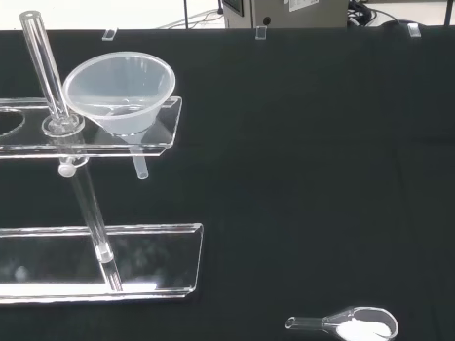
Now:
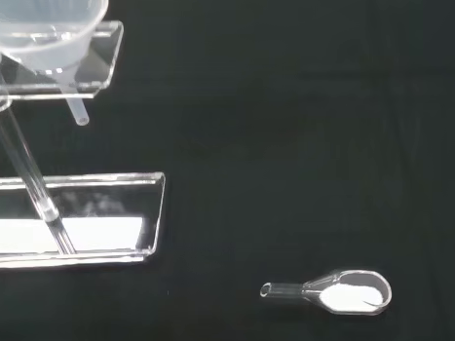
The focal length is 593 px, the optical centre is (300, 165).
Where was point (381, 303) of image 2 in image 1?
[390, 335]
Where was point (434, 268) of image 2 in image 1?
[435, 308]
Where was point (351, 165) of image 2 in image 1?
[363, 219]
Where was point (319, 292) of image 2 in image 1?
[336, 325]
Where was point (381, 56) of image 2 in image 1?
[389, 126]
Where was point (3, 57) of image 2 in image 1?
[87, 123]
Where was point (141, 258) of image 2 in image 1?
[183, 295]
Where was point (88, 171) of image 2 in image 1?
[138, 222]
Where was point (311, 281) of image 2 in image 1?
[329, 315]
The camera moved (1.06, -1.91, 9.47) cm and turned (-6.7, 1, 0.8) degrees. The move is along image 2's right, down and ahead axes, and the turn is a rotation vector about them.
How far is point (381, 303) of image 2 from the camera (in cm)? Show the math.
Match in image 1: (390, 335)
Lens distortion: small
Without the rotation = (390, 335) rotated by (6.7, -1, -0.8) degrees = (379, 261)
Disparity in y = 261 - 303 = -42 px
Pixels from centre = 261 - 165 = 96 px
Depth = (focal length × move down - pixels from centre × move ahead) / disparity = (593 × (-1.91) - 96 × 9.47) / (-42) = (-1132.63 - 909.12) / (-42) = -2041.75 / (-42) = 48.6 cm
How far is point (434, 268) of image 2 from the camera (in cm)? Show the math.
Match in image 1: (435, 308)
Lens distortion: small
Without the rotation = (435, 308) rotated by (6.7, -1, -0.8) degrees = (423, 234)
Disparity in y = 234 - 268 = -34 px
Pixels from centre = 234 - 165 = 69 px
Depth = (focal length × move down - pixels from centre × move ahead) / disparity = (593 × (-1.91) - 69 × 9.47) / (-34) = (-1132.63 - 653.43) / (-34) = -1786.06 / (-34) = 52.5 cm
